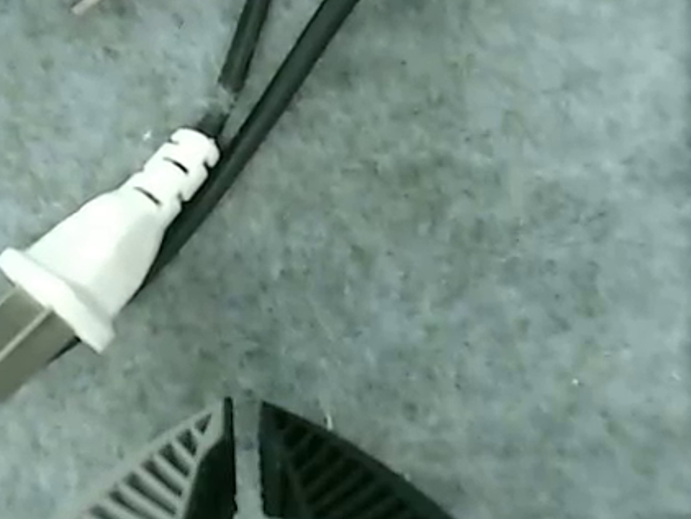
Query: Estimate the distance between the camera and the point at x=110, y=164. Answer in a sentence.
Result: It's 11.5 centimetres away.
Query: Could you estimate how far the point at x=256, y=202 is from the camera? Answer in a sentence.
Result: The depth is 11.9 centimetres.
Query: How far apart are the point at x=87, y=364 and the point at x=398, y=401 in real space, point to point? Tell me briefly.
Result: ~5.1 centimetres
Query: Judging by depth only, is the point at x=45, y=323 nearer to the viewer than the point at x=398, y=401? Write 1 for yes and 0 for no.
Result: 1
